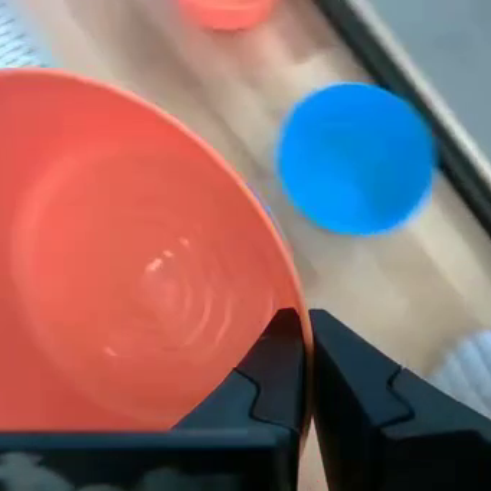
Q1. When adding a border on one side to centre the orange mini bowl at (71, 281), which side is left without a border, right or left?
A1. right

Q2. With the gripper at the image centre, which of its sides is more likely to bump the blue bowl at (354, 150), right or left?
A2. right

